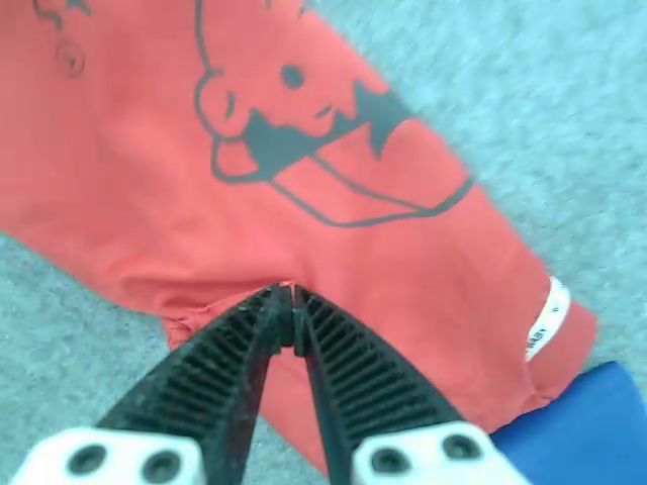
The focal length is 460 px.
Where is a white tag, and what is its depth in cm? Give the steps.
Pixel: (551, 317)
Opposite edges: (535, 355), (562, 285)
Size in the image = √((562 − 535)² + (355 − 285)²) = 75 px
Physical size ≈ 3.3 cm
Distance = focal length × physical size ÷ size in the image = 460 × 3.3 ÷ 75 = 20.2 cm
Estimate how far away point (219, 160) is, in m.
0.19
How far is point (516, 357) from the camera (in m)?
0.20
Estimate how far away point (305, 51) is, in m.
0.19
